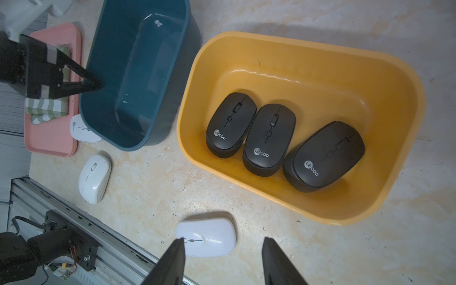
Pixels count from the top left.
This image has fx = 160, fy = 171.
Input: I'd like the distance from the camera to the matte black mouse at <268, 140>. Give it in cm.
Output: About 21.5 cm.
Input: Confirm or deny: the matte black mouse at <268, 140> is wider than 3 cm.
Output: Yes.
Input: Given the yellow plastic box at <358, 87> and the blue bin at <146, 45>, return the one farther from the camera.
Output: The blue bin.
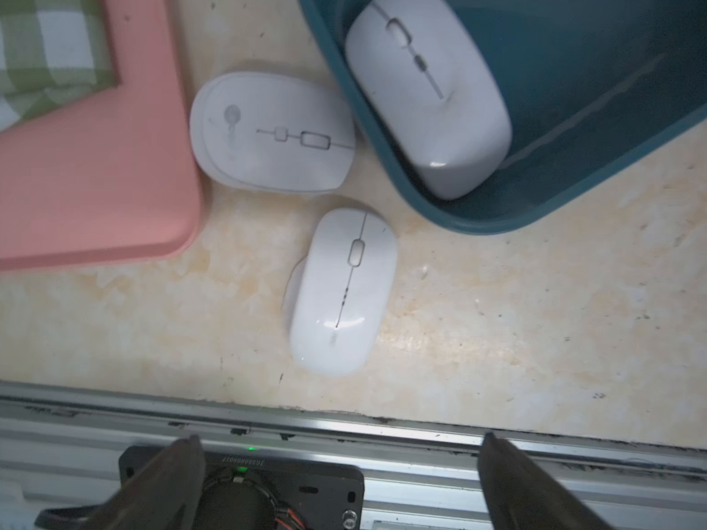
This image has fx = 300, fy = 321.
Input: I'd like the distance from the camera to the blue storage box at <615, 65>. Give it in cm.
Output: About 17.5 cm.
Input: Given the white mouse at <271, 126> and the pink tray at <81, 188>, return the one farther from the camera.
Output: The pink tray.
